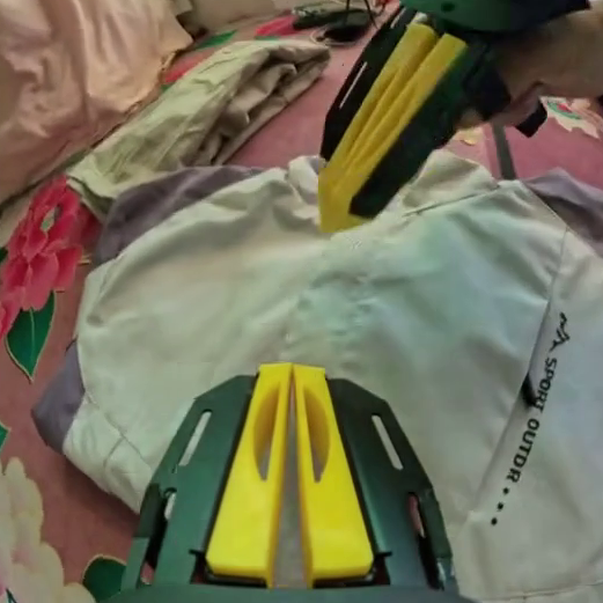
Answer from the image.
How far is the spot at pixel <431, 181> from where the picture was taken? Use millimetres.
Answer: 285 millimetres
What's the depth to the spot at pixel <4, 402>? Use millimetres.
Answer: 442 millimetres
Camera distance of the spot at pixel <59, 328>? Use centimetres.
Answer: 46.3 centimetres
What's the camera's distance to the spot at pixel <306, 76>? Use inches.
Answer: 20.3 inches
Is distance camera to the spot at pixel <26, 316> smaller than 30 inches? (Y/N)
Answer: Y
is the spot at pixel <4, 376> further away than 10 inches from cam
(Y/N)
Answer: Y
